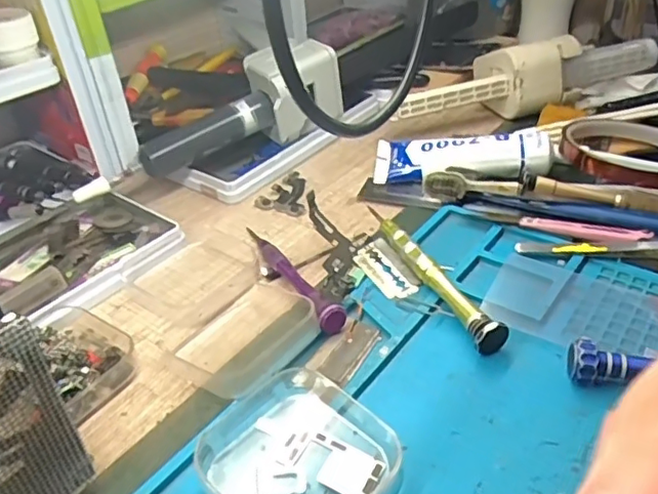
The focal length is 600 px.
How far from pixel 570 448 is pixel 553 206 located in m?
0.167

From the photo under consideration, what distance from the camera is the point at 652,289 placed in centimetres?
30.2

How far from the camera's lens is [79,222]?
0.389 metres

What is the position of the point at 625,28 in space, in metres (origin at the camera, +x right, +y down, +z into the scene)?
(0.291, -0.214, 0.584)

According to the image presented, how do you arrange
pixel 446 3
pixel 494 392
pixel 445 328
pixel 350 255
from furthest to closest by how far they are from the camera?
pixel 446 3 > pixel 350 255 > pixel 445 328 > pixel 494 392

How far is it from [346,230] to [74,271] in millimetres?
162

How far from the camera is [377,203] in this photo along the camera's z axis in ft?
1.285

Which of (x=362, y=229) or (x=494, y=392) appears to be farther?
(x=362, y=229)

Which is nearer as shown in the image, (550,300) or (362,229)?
(550,300)

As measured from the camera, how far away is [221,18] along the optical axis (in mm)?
571

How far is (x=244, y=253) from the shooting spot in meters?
0.351

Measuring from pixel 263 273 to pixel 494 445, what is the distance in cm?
16.0

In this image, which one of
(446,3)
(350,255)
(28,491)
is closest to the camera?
(28,491)

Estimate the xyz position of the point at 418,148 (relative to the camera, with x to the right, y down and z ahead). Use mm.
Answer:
(61, -67, 404)

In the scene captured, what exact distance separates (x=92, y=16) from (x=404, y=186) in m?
0.227

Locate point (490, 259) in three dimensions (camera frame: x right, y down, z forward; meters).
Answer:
(0.088, 0.007, 0.324)

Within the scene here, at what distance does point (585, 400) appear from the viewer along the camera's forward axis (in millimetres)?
249

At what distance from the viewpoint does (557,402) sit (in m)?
0.250

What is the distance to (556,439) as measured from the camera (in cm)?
23.5

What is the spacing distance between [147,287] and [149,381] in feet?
0.231

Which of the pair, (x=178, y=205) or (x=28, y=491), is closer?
(x=28, y=491)

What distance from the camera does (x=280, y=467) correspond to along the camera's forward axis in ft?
0.743

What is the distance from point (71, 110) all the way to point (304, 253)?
0.188 m
